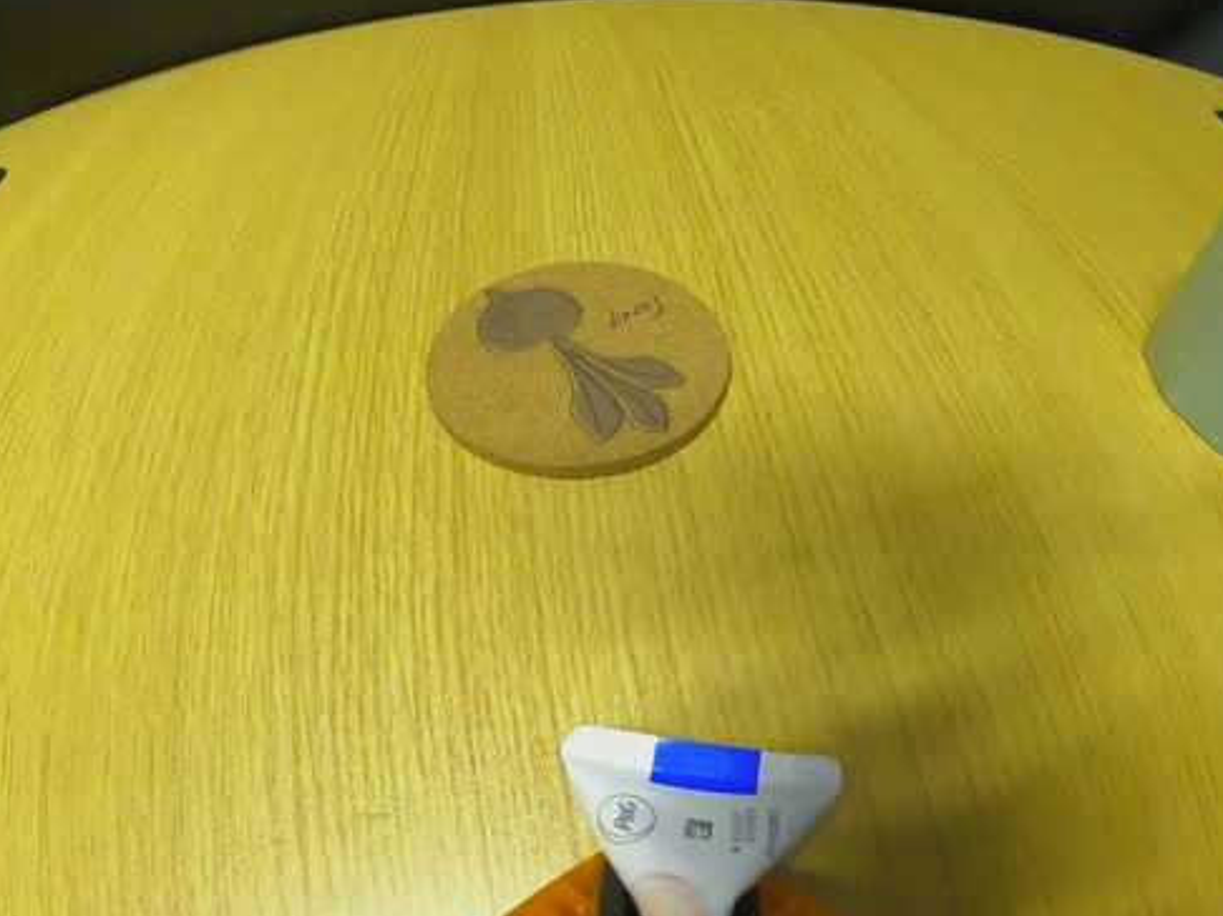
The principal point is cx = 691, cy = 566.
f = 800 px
**Question:** What is the position of the white toothpaste tube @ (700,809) in cm, measured from the camera along the axes x right, y down, z forward?
**Answer:** (0.1, 4.5, 12.9)

